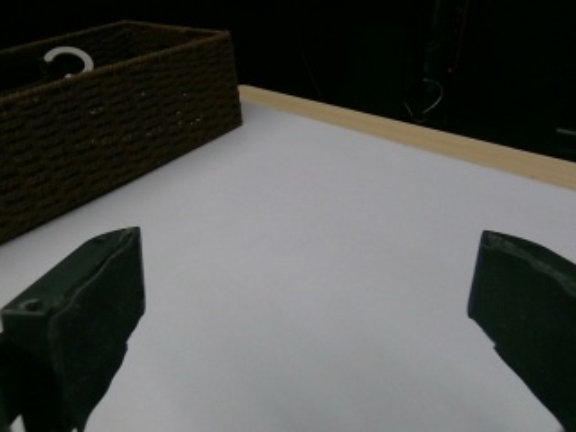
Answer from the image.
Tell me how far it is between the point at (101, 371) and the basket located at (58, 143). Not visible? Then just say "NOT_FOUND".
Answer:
Approximately 359mm.
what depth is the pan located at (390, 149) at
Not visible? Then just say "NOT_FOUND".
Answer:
NOT_FOUND
